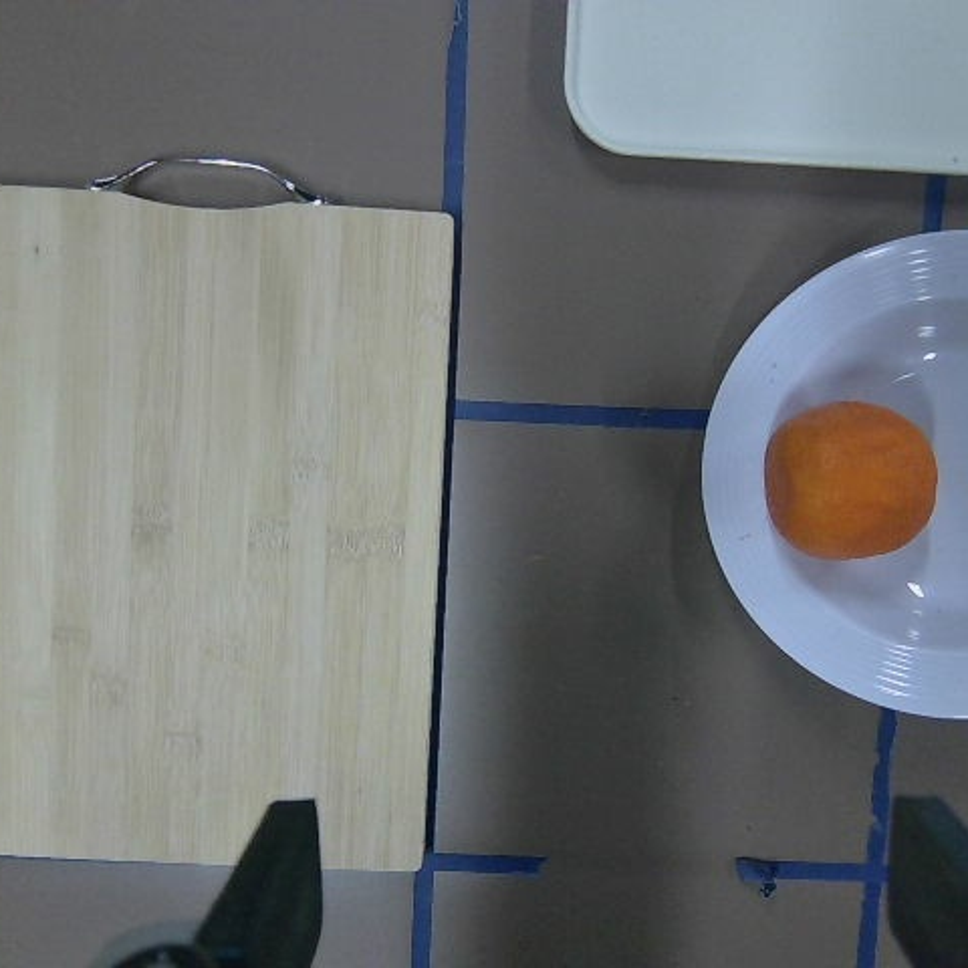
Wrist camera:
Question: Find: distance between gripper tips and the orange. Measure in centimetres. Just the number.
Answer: 30.8

